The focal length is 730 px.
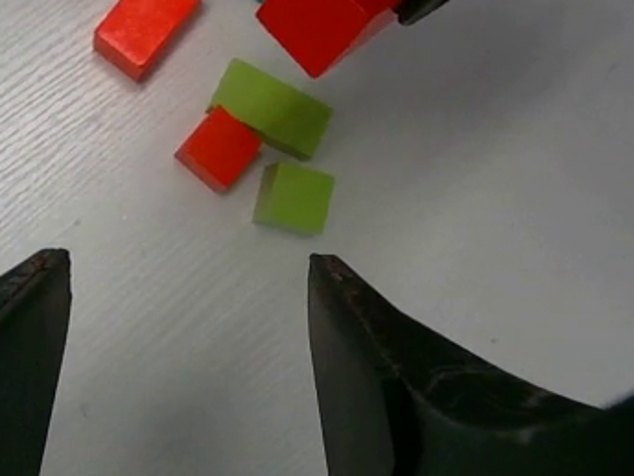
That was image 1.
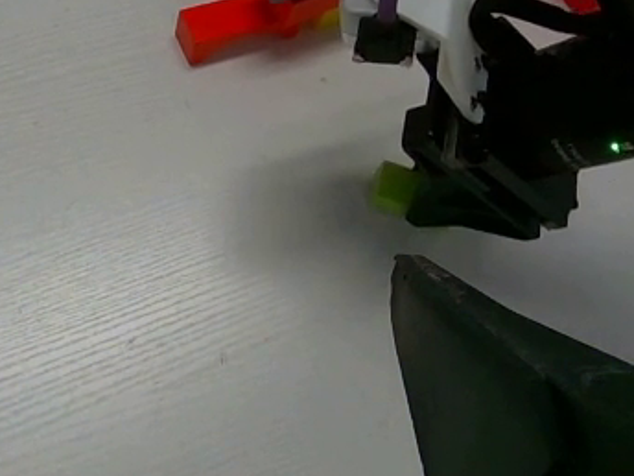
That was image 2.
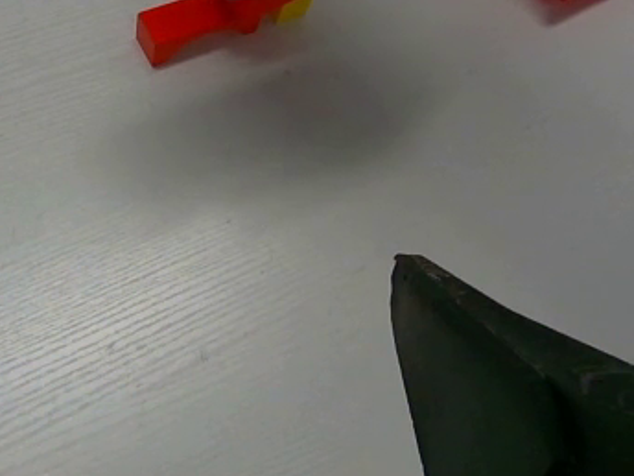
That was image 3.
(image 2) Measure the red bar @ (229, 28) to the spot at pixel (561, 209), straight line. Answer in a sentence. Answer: They're about 21.0 centimeters apart.
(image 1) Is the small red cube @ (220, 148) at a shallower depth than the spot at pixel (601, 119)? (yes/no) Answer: Yes.
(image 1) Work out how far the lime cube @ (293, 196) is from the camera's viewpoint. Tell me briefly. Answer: Looks like 30.1 centimeters.
